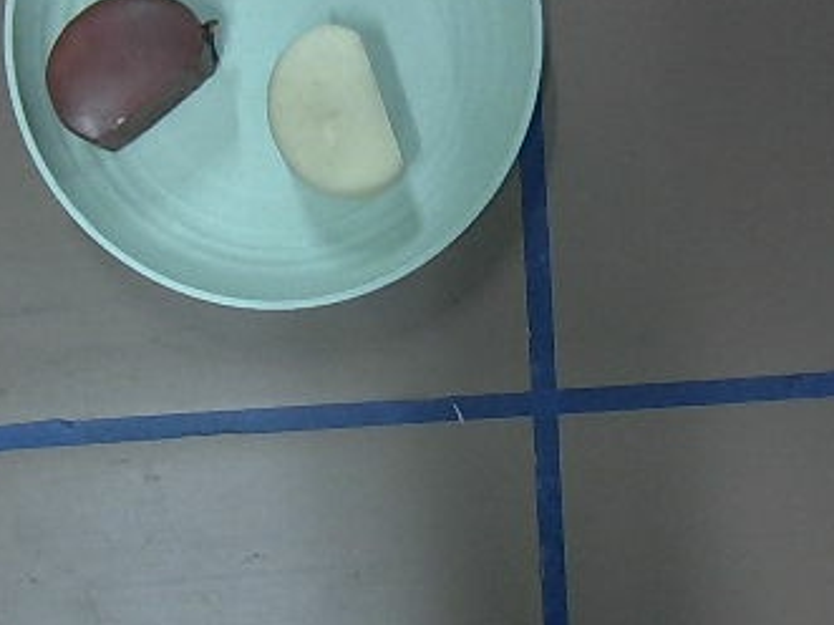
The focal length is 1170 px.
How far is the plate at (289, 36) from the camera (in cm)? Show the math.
Physical size ≈ 19.9 cm
Edge pixels: (6, 36), (540, 36)
Apparent size = 540 - 6 = 534 px
Distance = focal length × physical size / apparent size = 1170 × 19.9 / 534 = 43.6 cm
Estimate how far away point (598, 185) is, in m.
0.460
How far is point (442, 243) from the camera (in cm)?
43.6
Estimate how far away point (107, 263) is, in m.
0.464
